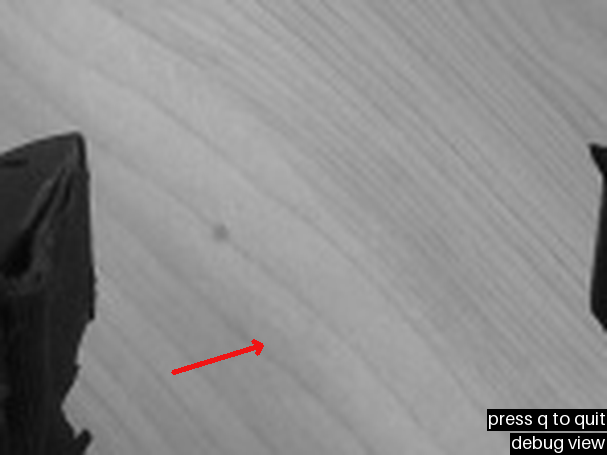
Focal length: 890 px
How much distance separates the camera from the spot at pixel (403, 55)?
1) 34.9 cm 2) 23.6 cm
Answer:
2
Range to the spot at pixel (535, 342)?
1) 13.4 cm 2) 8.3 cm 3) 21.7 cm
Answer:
3
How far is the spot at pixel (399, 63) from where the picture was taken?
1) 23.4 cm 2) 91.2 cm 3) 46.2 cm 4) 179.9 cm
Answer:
1
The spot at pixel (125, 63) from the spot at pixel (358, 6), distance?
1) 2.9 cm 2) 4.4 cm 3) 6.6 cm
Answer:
3
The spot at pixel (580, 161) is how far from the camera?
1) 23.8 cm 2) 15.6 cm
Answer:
1
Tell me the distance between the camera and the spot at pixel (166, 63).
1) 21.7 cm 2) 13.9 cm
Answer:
1
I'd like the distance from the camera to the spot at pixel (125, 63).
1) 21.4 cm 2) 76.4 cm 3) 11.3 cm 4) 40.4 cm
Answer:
1
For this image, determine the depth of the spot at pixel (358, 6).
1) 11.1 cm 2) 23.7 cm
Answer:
2
